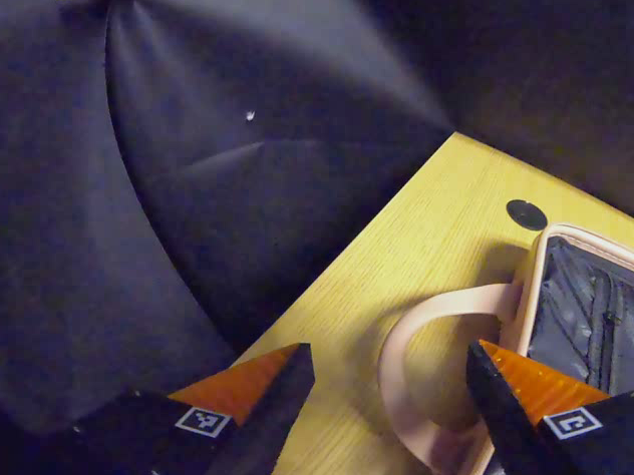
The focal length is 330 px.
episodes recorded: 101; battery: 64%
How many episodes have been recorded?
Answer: 101 episodes have been recorded.
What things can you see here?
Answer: Gripper fingers, wooden table, pink-handled case, black disc, dark sheeting.
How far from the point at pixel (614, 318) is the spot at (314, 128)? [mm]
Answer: The straight-line distance between the spot at (314, 128) and the point at pixel (614, 318) is 412 mm.
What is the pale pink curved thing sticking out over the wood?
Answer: It's the handle of a case or bag.
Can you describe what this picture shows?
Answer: A gripper with orange-lined fingers is over a wooden table, next to an open case with a pink rim and handle, with dark sheeting behind.
